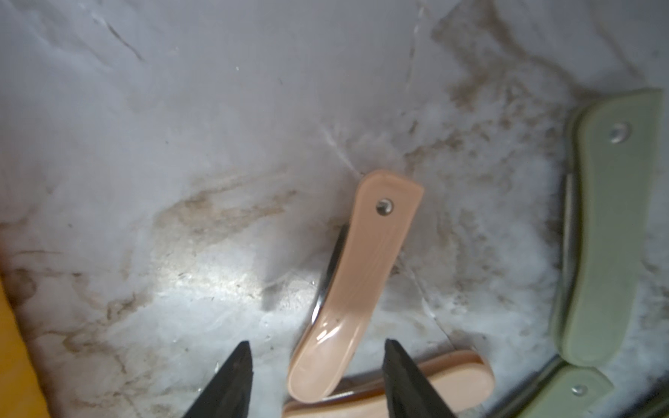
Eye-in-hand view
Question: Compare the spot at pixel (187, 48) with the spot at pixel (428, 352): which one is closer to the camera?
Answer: The spot at pixel (187, 48).

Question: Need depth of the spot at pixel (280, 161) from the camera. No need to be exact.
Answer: 9 cm.

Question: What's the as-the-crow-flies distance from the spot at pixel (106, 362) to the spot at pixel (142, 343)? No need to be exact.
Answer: 2 cm.

